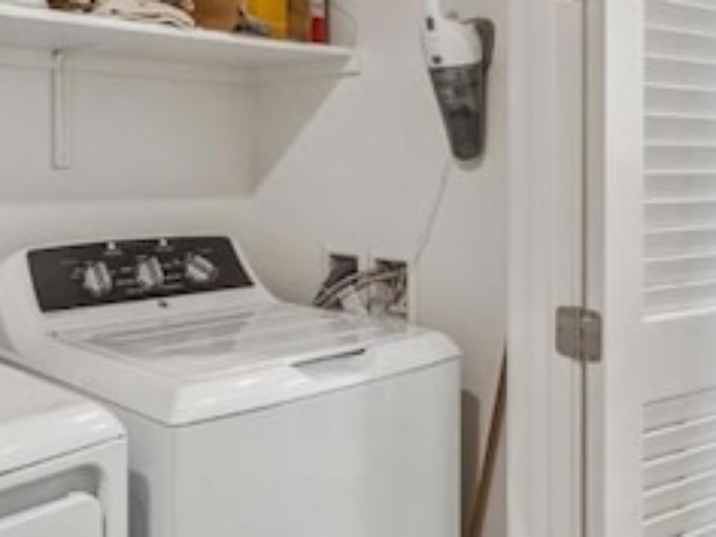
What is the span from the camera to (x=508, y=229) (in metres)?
1.64

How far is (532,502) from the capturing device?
1625mm

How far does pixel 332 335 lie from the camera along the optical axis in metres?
1.65

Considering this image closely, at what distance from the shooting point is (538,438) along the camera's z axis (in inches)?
63.3

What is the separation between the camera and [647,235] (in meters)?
1.59

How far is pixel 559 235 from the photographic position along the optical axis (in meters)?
1.54

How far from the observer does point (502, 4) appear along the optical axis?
1749 mm

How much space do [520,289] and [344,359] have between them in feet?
1.12

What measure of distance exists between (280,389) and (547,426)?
50 centimetres

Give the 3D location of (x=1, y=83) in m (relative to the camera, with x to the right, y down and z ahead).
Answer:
(-0.78, -0.40, 1.79)

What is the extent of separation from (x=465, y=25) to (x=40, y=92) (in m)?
0.94

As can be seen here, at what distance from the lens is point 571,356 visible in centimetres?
156

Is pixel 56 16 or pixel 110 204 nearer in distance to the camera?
pixel 56 16

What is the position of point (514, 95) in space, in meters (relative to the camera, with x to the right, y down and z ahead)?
(0.27, -0.31, 1.57)

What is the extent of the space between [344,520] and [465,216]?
680mm

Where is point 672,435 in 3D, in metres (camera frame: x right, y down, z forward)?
(0.55, 0.29, 1.67)

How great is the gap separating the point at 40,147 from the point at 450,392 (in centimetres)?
103

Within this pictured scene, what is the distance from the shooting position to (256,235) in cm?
231

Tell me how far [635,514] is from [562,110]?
0.70 meters

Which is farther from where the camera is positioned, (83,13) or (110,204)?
(110,204)
